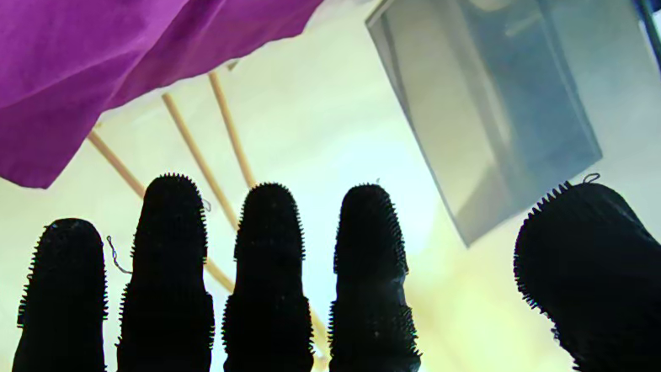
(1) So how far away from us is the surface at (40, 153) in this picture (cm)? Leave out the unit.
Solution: 30.6
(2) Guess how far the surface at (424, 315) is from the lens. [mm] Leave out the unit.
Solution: 680
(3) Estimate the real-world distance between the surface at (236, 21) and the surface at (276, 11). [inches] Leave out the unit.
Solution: 2.1
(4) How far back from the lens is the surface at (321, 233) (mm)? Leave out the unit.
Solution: 616
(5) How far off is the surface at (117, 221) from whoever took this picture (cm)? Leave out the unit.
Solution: 49.0
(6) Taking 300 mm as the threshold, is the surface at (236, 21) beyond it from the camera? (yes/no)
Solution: yes
